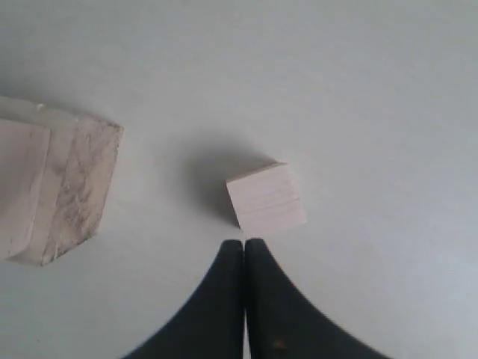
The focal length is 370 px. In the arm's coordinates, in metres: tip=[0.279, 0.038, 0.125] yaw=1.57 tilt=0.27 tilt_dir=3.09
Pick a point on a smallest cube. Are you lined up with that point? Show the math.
Smallest cube: pixel (264, 197)
Where the gripper would land: (234, 206)
Error right in the picture ≈ 0.018 m
Error up in the picture ≈ 0.005 m
Picture right, in the arm's axes = (cos(yaw), sin(yaw)) = (cos(1.57), sin(1.57)) = (0.001, 1.000)
Picture up, in the arm's axes = (-sin(yaw), cos(yaw)) = (-1.000, 0.001)
Move = error right × picture right + error up × picture up = 0.018 × (0.001, 1.000) + 0.005 × (-1.000, 0.001) = (-0.005, 0.018) m
Target = tip + move = (0.279, 0.038) + (-0.005, 0.018) = (0.274, 0.056) m
Distance to move = √((-0.005)² + 0.018²) = 0.019 m
Lined up (within 0.02 m)? 0.019 < 0.02, so yes
